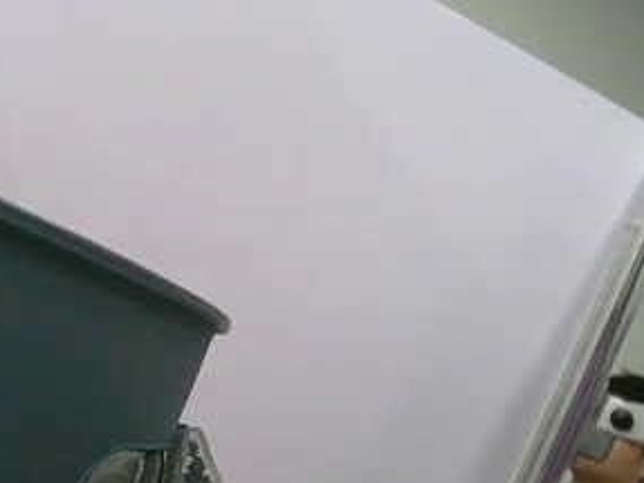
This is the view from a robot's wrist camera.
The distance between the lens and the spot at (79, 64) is 0.78 metres.
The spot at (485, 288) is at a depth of 0.91 metres.
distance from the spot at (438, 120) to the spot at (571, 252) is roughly 0.20 metres
